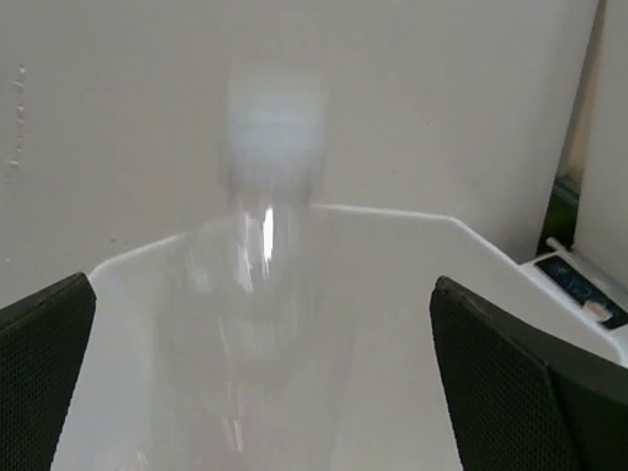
[request] At what distance from the camera does the white cap appear?
[reply] 478 mm
